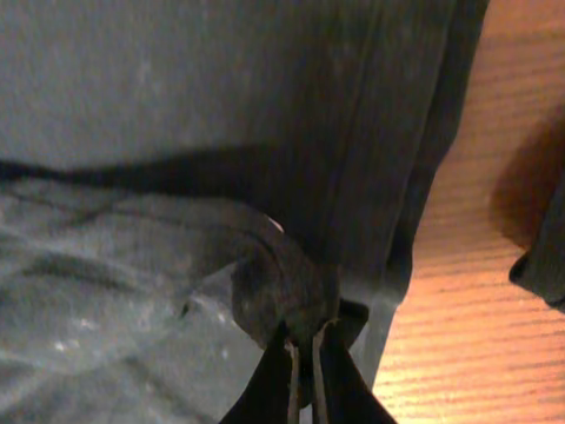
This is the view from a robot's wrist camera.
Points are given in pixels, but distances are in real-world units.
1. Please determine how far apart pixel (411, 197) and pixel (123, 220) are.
92 millimetres
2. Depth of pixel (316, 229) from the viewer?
123 millimetres
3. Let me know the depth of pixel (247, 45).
115 millimetres
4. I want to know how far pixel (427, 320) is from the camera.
130 millimetres
